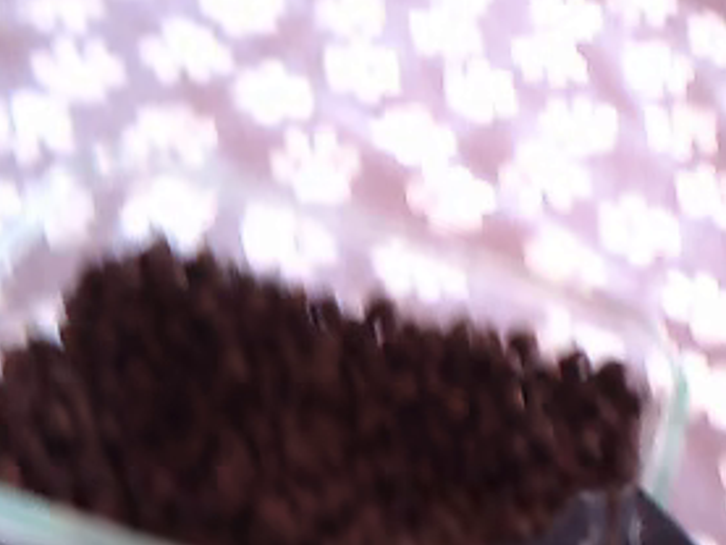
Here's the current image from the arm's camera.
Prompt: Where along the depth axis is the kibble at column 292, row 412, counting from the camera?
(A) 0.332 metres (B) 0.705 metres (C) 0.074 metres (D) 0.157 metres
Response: (A)

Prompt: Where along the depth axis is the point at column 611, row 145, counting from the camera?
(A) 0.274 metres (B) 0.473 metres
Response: (B)

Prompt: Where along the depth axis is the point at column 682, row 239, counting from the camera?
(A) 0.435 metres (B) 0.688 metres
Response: (A)

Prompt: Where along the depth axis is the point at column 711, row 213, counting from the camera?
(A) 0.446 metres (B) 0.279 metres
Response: (A)

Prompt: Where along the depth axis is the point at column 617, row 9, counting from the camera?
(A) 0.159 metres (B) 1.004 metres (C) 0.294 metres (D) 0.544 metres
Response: (D)

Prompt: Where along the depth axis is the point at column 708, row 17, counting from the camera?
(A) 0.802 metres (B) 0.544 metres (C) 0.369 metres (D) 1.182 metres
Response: (B)

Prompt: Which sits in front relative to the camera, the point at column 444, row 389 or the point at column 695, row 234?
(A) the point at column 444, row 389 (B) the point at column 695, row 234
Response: (A)

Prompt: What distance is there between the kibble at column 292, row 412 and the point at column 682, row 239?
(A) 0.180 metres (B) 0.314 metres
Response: (A)

